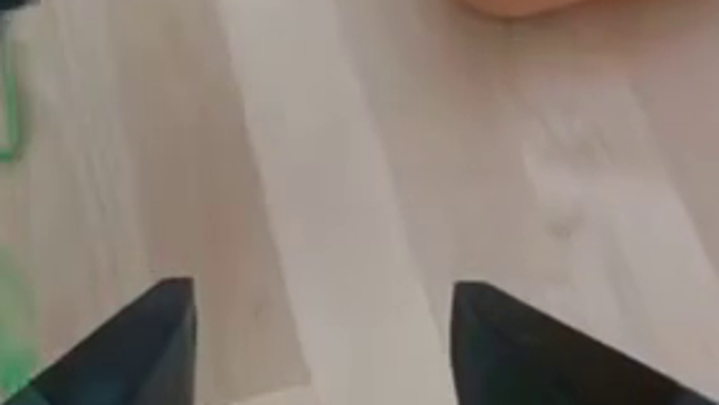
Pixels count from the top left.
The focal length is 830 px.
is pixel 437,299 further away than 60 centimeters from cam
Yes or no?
no
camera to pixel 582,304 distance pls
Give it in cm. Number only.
29.0
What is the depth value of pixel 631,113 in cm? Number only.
31.5
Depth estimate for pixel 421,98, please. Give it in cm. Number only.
32.0
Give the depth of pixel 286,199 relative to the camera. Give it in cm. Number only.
30.7
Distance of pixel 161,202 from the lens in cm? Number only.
30.8
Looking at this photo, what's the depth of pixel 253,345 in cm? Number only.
28.8
